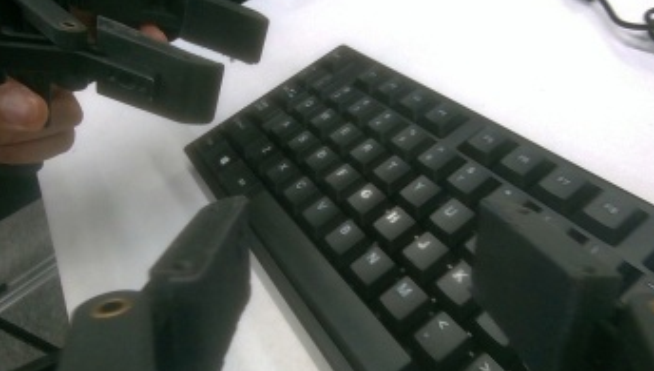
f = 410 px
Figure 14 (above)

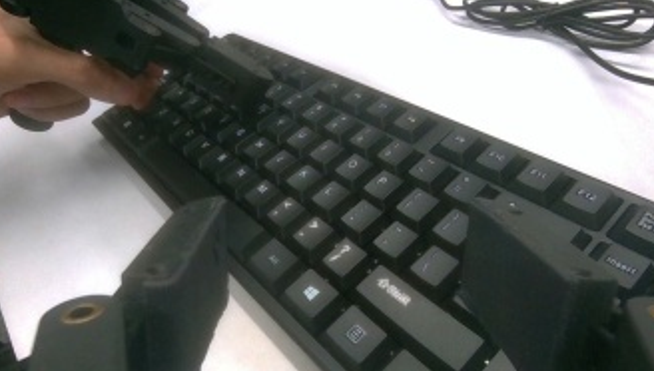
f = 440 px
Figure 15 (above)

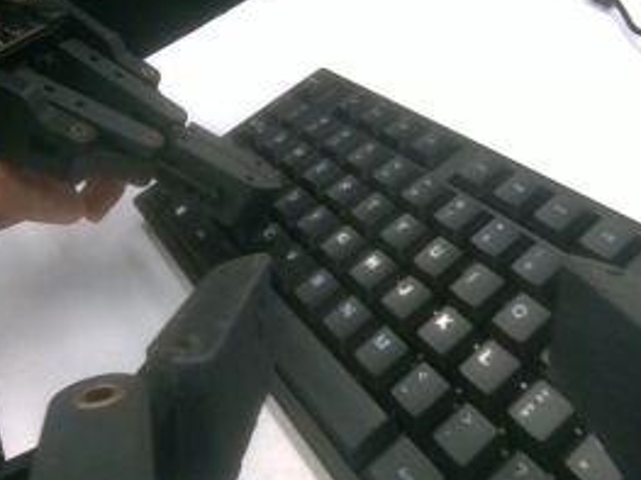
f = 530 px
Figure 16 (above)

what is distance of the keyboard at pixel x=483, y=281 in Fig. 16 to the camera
0.170 m
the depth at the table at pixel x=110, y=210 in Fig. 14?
0.258 m
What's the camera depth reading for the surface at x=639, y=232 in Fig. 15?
0.153 m
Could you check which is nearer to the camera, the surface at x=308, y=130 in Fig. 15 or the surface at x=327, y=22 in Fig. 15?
the surface at x=308, y=130 in Fig. 15
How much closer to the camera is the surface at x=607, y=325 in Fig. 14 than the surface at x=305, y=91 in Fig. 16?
0.224 m
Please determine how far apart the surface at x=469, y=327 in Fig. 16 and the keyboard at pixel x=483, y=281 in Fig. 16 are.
0.018 m
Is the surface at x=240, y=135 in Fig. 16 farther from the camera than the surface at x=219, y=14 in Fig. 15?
no
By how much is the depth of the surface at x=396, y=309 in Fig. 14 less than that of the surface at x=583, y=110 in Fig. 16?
0.094 m
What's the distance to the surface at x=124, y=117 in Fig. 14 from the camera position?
0.329 m
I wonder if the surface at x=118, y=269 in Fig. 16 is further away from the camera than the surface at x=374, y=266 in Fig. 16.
yes
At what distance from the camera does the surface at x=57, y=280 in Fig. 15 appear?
0.219 m
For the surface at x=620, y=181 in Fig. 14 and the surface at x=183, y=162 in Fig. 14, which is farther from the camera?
the surface at x=183, y=162 in Fig. 14
